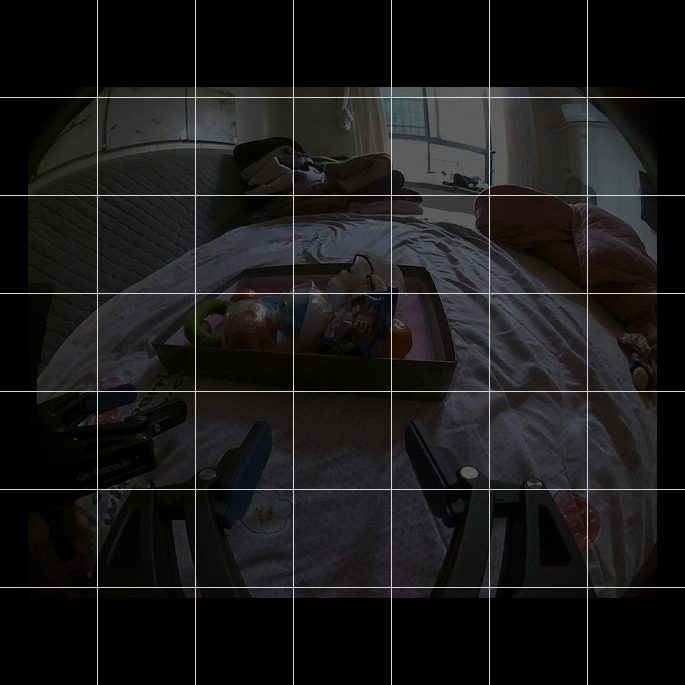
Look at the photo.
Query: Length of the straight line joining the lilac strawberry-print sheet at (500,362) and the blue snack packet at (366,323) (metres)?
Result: The estimated distance from the blue snack packet at (366,323) to the lilac strawberry-print sheet at (500,362) is 0.14 m.
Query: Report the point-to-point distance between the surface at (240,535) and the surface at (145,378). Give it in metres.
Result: Going straight from the surface at (240,535) to the surface at (145,378) covers 0.22 m.
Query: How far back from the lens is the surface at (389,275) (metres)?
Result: The camera sees the surface at (389,275) at a depth of 0.23 m.
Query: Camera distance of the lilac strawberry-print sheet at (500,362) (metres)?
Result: From the lens, the lilac strawberry-print sheet at (500,362) is about 0.20 m away.
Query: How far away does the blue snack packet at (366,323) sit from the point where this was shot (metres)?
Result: The range from the camera to the blue snack packet at (366,323) is 0.17 m.
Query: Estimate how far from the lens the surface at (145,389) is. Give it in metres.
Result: In camera coordinates, the surface at (145,389) has a depth of 0.20 m.
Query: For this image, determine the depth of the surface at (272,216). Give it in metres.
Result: The surface at (272,216) appears at a camera distance of 1.14 m.
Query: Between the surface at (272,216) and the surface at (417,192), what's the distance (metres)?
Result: The surface at (272,216) and the surface at (417,192) sit about 0.81 m from each other.
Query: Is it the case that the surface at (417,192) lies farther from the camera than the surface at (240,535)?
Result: Yes.
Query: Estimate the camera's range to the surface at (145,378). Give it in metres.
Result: The distance from the camera to the surface at (145,378) is 0.21 m.
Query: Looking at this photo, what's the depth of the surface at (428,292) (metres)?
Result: In this image, the depth of the surface at (428,292) is roughly 0.28 m.
